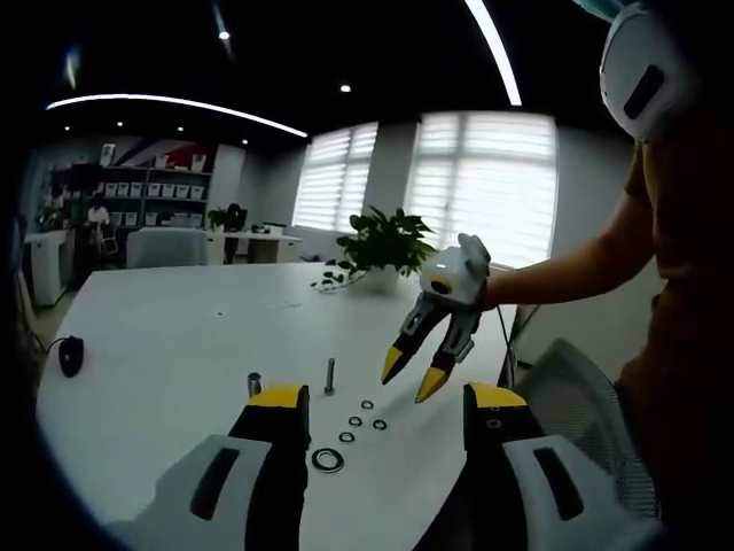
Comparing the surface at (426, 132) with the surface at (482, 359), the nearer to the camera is the surface at (482, 359).
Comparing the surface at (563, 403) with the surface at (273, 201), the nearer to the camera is the surface at (563, 403).
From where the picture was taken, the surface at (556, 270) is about 0.282 m away.
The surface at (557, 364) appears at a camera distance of 0.258 m.
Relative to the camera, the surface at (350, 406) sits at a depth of 0.318 m.
